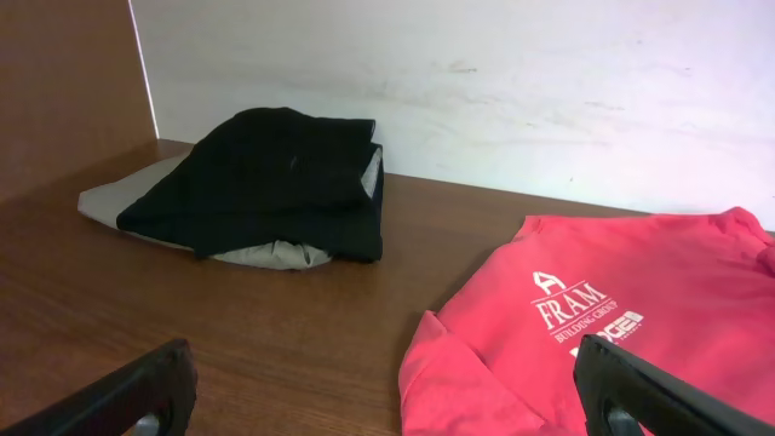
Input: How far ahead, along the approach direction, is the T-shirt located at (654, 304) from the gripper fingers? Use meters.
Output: 0.245 meters forward.
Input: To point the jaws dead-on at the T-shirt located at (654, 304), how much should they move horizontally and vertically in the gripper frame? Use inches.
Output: Aligning the claw with the T-shirt located at (654, 304) in gripper coordinates takes 10.6 inches to the right and 7.0 inches down.
